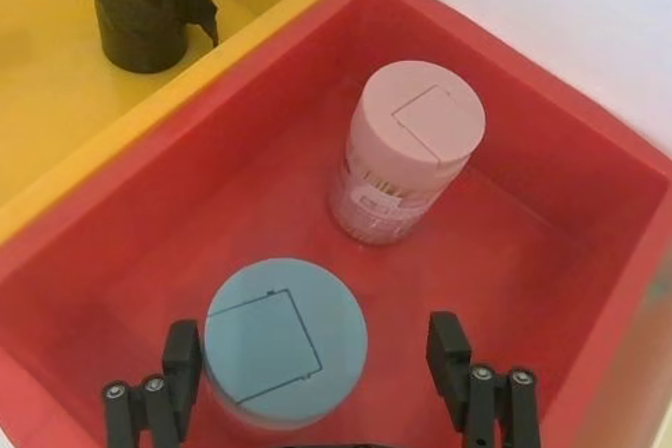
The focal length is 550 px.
grip width for the grey-blue-lidded jar = 4.9cm.
the grey-blue-lidded jar depth from viewpoint = 16.4cm.
